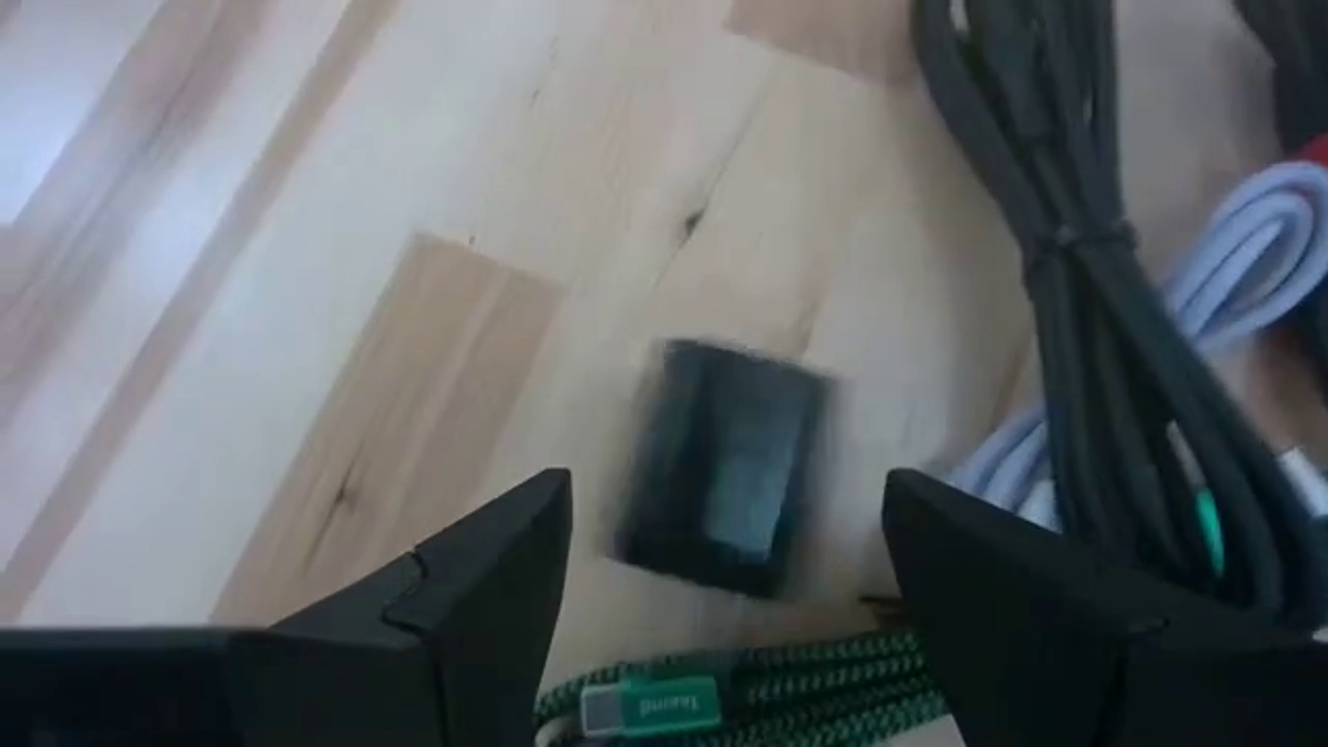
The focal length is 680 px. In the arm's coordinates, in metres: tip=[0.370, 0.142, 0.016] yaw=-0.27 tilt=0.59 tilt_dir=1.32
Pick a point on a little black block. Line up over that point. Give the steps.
Little black block: pixel (716, 461)
Where the gripper would land: (722, 502)
Offset right in the picture: about -0.001 m
Offset up in the picture: about 0.009 m
Picture right, in the arm's axes = (cos(yaw), sin(yaw)) = (cos(-0.27), sin(-0.27)) = (0.964, -0.267)
Picture up, in the arm's axes = (-sin(yaw), cos(yaw)) = (0.267, 0.964)
Move = offset right * picture right + offset up * picture up = -0.001 * (0.964, -0.267) + 0.009 * (0.267, 0.964) = (0.001, 0.009) m
Goal = tip + move = (0.370, 0.142) + (0.001, 0.009) = (0.371, 0.151) m
Distance to move = sqrt(0.001^2 + 0.009^2) = 0.009 m
Lined up before moving (within 0.02 m)? 0.009 < 0.02, so yes
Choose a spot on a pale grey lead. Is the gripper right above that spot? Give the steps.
Pale grey lead: pixel (1246, 231)
Where the gripper would land: (722, 502)
Offset right in the picture: about 0.097 m
Offset up in the picture: about 0.049 m
Picture right, in the arm's axes = (cos(yaw), sin(yaw)) = (cos(-0.27), sin(-0.27)) = (0.964, -0.267)
Picture up, in the arm's axes = (-sin(yaw), cos(yaw)) = (0.267, 0.964)
Move = offset right * picture right + offset up * picture up = 0.097 * (0.964, -0.267) + 0.049 * (0.267, 0.964) = (0.107, 0.021) m
Goal = tip + move = (0.370, 0.142) + (0.107, 0.021) = (0.477, 0.163) m
Distance to move = sqrt(0.107^2 + 0.021^2) = 0.109 m
Lined up (within 0.02 m)? 0.109 >= 0.02, so no
